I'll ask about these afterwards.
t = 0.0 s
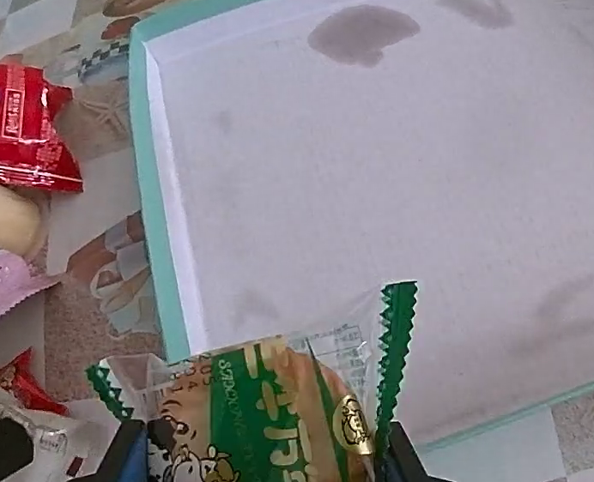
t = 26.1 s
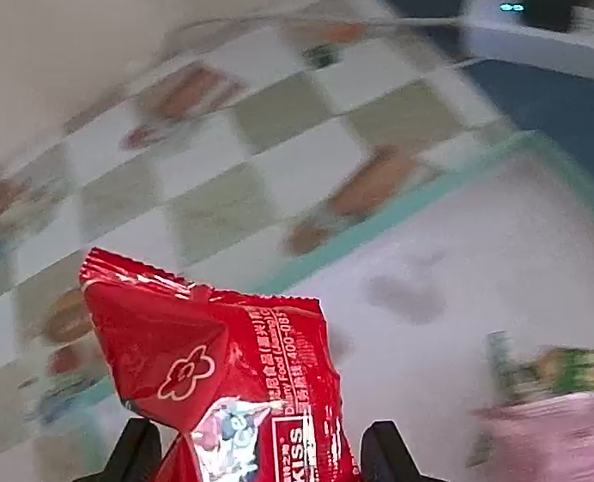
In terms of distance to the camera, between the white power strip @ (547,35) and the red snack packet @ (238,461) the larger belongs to the white power strip.
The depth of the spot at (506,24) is 326 mm.
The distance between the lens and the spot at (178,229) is 339 mm.
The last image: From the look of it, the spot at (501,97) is 329 mm from the camera.
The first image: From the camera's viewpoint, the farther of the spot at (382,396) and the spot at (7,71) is the spot at (7,71).
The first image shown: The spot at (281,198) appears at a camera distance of 222 mm.
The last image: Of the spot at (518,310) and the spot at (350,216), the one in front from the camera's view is the spot at (518,310).
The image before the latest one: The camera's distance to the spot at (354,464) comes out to 99 mm.
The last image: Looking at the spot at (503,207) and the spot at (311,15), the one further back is the spot at (311,15).
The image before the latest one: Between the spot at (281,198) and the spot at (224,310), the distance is 53 mm.
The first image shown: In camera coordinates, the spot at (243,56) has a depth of 265 mm.
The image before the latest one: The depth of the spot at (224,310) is 204 mm.
